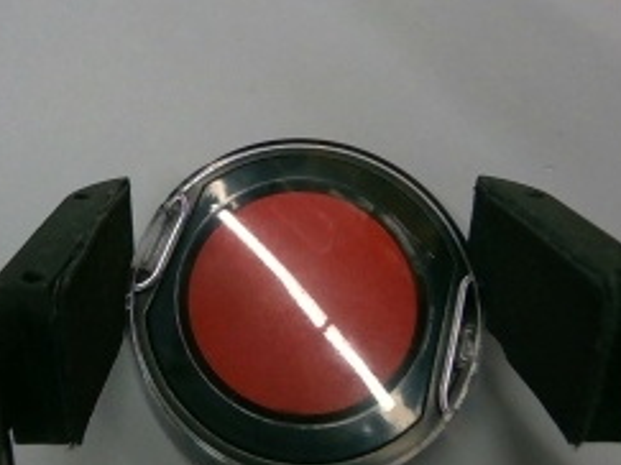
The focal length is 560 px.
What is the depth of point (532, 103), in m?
0.120
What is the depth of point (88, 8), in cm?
13.8
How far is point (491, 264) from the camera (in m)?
0.082
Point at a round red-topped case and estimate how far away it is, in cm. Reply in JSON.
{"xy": [305, 312], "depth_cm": 8.3}
